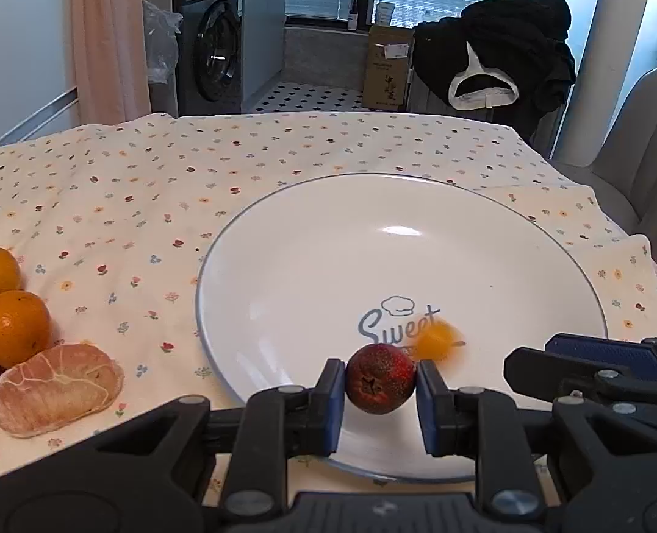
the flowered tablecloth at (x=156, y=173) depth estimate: 13.8in
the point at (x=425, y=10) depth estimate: 92.6in
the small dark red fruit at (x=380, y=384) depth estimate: 5.5in
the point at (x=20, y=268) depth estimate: 10.1in
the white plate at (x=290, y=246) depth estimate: 10.2in
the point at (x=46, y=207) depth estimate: 12.4in
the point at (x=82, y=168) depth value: 13.5in
